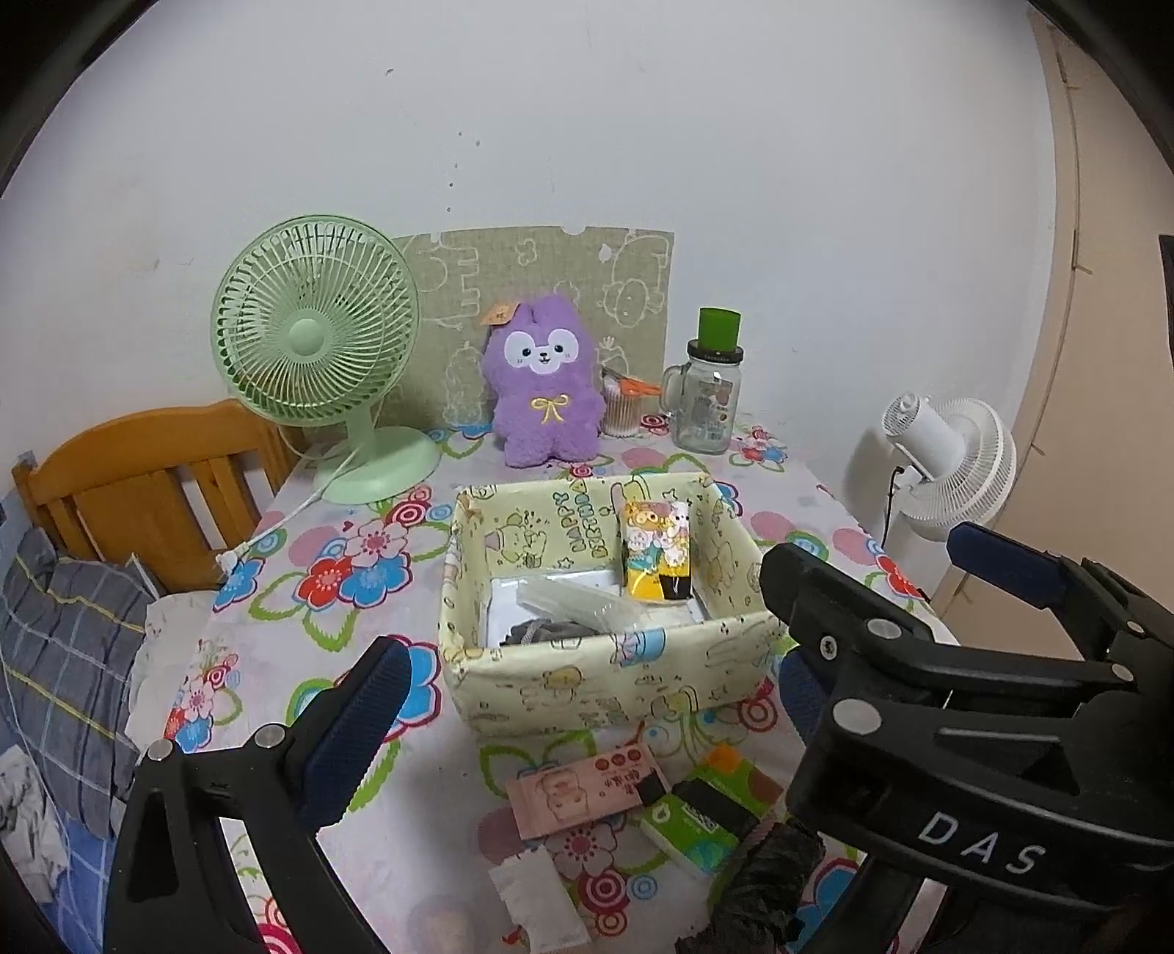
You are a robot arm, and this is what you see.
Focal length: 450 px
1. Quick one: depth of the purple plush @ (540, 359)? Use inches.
About 20.4 inches.
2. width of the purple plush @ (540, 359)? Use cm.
About 12.5 centimeters.
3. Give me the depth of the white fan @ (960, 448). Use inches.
About 23.6 inches.
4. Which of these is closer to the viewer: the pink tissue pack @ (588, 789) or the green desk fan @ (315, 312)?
The pink tissue pack.
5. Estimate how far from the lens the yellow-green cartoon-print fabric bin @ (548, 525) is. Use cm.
About 34.8 centimeters.
